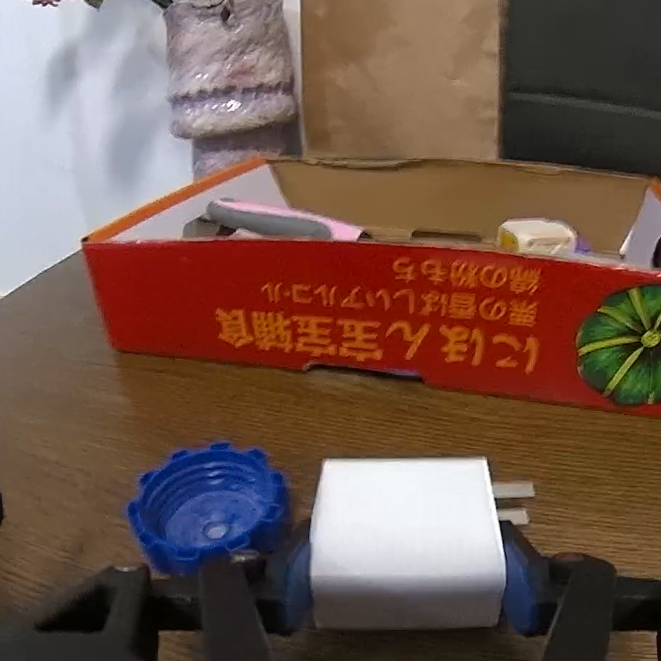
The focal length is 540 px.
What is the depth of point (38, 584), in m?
0.151
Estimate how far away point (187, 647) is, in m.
0.132
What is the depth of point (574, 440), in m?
0.216
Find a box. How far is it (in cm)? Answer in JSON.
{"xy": [628, 329], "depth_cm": 20.4}
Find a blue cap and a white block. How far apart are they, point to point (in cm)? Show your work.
Blue cap: at (219, 498), depth ≈ 17.2 cm
White block: at (404, 534), depth ≈ 12.5 cm
Offset across the image ≈ 6.3 cm
Depth offset = 17.2 - 12.5 = 4.7 cm
Distance = √(offset across the image² + depth offset²) = √(6.3² + 4.7²) = 7.9 cm
